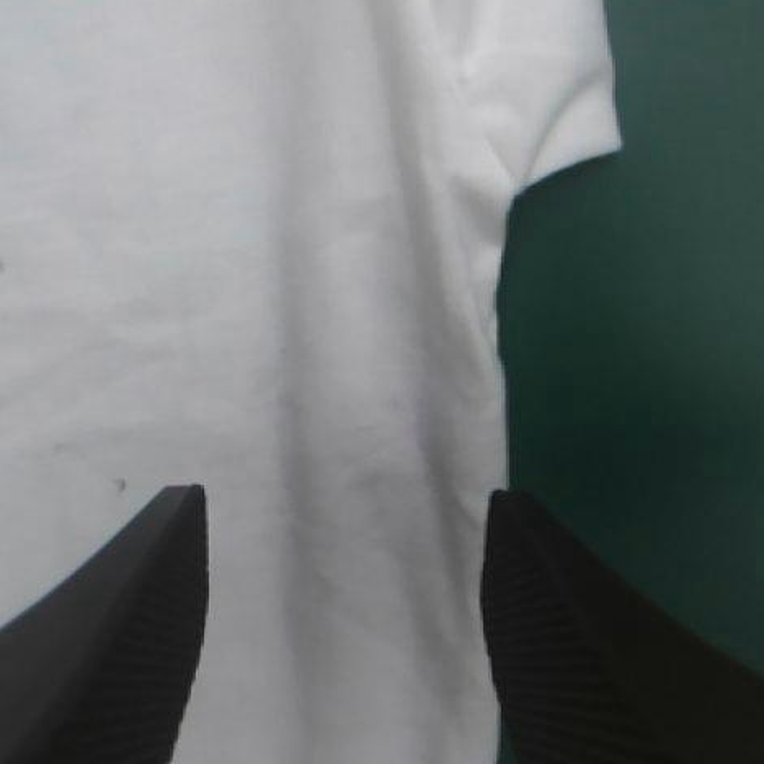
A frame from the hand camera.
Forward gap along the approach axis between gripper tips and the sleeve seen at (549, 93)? 4.3 cm.
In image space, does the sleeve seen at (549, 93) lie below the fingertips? No.
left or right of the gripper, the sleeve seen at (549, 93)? Right.
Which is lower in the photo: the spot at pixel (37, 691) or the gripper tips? The spot at pixel (37, 691).
